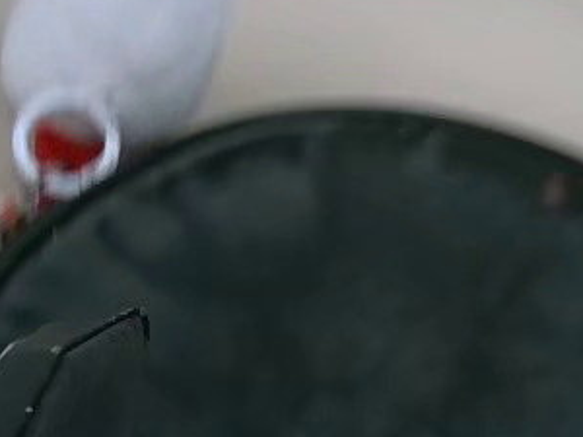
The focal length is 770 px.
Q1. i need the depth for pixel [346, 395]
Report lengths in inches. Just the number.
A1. 6.1

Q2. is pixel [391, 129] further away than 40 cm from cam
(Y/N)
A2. N

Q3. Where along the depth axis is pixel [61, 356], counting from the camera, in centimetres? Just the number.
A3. 7.7

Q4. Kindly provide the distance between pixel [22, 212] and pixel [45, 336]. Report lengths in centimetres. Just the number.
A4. 10.2

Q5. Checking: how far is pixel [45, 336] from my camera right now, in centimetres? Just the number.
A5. 8.1

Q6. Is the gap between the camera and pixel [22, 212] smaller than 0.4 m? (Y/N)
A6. Y

